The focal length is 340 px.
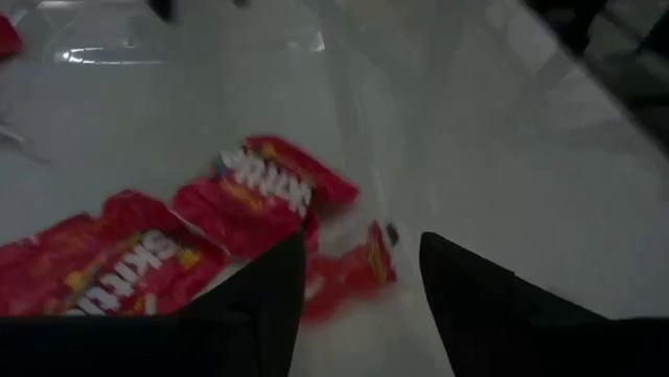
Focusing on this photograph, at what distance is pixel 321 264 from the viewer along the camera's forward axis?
0.148m

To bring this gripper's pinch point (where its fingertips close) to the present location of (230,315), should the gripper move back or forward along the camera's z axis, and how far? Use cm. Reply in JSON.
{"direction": "back", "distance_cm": 5.3}

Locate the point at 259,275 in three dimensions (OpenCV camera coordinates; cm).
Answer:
(-1.7, 1.8, 7.3)

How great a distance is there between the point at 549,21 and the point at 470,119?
159 millimetres

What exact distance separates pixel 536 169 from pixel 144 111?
9.31 inches

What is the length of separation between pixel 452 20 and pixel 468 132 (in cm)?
14.3

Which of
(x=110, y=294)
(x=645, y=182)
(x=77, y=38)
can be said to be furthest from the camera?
(x=77, y=38)

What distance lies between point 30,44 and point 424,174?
11.88 inches

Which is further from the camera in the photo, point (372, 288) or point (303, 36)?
point (303, 36)

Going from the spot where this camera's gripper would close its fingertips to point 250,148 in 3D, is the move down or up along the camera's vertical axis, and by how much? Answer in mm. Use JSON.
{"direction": "up", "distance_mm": 38}

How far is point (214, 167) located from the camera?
0.479ft

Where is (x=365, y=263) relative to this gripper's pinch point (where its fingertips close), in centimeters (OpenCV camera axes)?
(0.2, 1.2, 3.8)

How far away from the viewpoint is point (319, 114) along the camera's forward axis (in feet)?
0.696

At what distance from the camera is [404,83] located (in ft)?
0.768

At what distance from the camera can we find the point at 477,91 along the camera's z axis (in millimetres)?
231

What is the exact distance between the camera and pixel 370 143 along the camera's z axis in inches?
7.77

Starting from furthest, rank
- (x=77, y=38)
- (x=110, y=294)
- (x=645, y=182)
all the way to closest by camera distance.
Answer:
(x=77, y=38), (x=645, y=182), (x=110, y=294)

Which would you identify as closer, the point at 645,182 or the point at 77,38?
the point at 645,182

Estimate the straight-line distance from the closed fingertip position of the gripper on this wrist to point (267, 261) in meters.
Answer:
0.039

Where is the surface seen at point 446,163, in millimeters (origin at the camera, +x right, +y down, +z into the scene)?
(62, -15, 189)

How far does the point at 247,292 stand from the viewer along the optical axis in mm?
66

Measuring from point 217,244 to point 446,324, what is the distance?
9.8 centimetres

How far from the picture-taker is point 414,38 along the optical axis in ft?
0.893

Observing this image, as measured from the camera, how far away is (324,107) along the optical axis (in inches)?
8.52

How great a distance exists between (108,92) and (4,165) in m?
0.071

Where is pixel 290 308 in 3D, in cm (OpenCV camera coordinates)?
(-1.1, 2.8, 8.2)
